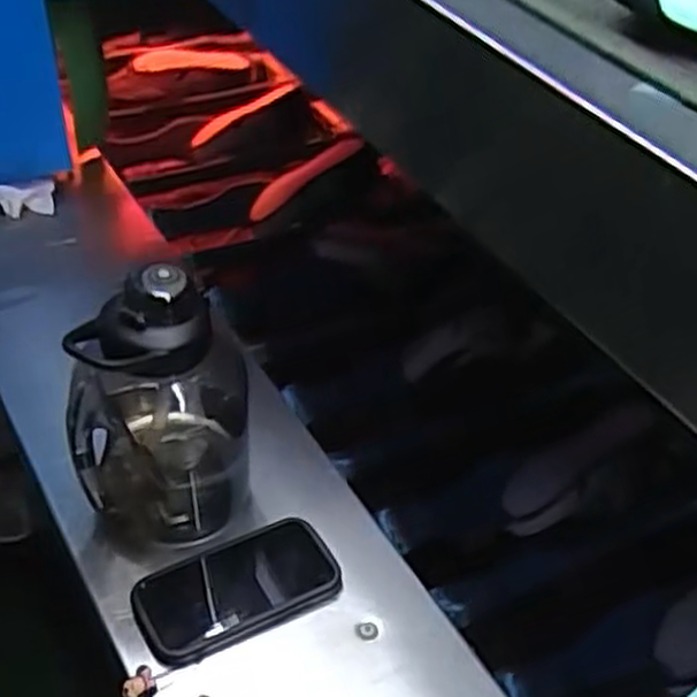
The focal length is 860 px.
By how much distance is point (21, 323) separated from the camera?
91.3 cm

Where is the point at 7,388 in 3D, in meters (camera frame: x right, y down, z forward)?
(-0.334, 0.044, 0.853)

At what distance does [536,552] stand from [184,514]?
12.41 inches

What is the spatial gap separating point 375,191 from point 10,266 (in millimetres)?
459

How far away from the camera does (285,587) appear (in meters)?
0.678

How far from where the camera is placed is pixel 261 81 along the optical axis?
4.793ft

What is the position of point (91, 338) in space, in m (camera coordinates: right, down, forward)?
(-0.176, -0.003, 0.600)

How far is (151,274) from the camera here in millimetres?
602

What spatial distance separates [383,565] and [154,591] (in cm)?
18.8

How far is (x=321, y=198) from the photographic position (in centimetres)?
117.1

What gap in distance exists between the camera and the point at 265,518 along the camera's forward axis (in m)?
0.714

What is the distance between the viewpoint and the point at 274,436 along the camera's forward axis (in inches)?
31.96

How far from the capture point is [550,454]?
2.659 ft

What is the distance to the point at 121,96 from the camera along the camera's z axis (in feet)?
4.818

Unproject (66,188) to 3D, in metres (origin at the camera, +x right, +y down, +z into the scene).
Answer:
(-0.365, -0.198, 1.168)
